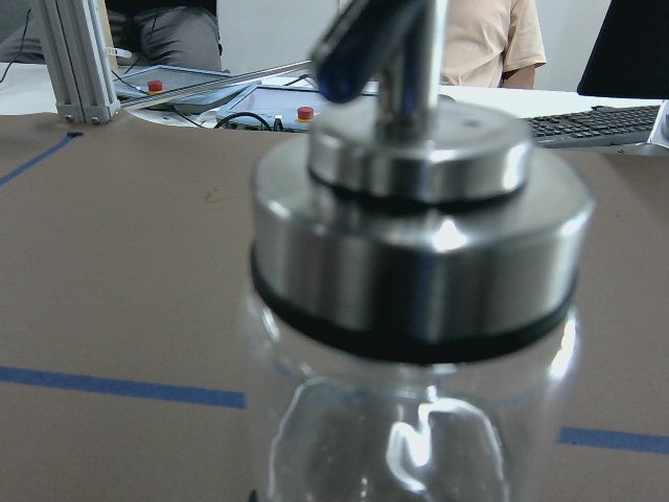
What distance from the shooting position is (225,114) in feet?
2.836

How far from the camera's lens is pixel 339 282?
289mm

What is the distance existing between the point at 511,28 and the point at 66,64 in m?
1.310

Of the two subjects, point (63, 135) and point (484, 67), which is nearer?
point (63, 135)

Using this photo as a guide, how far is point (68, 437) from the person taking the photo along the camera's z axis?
23.1 centimetres

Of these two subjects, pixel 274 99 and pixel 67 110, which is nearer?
pixel 67 110

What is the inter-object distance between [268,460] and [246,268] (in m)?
0.154

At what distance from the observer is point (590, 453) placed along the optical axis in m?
0.231

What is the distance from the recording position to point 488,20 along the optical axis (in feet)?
4.593

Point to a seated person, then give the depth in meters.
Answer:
[486,43], 1.411 meters

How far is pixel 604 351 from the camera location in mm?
289

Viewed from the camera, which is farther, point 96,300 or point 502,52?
point 502,52

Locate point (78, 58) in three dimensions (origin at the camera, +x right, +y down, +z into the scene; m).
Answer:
(-0.287, -0.214, 0.539)

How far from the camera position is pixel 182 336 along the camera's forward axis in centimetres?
29.1

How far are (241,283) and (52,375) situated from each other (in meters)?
0.124

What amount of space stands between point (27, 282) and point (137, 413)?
0.154 meters

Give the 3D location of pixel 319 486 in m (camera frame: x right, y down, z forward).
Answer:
(-0.007, 0.104, 0.212)

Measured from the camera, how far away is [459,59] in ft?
4.606
